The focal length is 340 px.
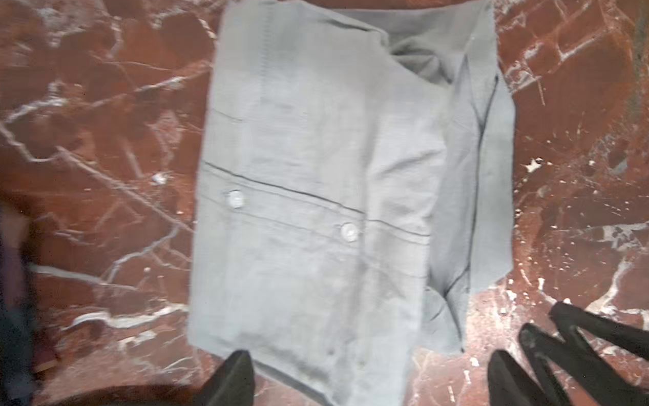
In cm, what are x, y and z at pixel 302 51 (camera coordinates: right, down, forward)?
(-1.4, -10.0, 24.0)

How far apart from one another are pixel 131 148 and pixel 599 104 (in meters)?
0.411

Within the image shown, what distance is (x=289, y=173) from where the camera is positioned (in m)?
0.259

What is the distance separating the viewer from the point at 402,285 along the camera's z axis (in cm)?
20.8

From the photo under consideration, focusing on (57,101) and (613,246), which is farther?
(57,101)

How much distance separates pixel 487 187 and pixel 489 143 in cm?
3.5

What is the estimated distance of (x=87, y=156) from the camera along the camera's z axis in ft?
1.094

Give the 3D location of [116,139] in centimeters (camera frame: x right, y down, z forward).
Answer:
(-18.0, -5.4, 32.8)

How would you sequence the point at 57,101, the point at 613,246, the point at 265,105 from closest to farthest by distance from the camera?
the point at 265,105 < the point at 613,246 < the point at 57,101

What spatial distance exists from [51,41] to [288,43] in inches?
8.75

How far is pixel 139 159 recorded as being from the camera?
32.8 cm

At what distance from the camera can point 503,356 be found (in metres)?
0.086

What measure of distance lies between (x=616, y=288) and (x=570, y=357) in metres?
0.182

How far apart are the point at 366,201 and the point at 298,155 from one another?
63 millimetres

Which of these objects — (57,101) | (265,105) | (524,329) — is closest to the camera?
(524,329)

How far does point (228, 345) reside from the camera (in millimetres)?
305

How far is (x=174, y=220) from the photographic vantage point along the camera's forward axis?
332 millimetres

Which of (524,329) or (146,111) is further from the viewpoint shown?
(146,111)

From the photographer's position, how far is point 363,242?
0.232 meters

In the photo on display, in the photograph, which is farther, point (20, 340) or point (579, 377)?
point (20, 340)

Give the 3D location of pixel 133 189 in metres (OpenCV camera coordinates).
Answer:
(-0.166, -0.013, 0.333)

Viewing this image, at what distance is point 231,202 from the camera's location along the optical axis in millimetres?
279

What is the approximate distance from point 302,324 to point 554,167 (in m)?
0.245
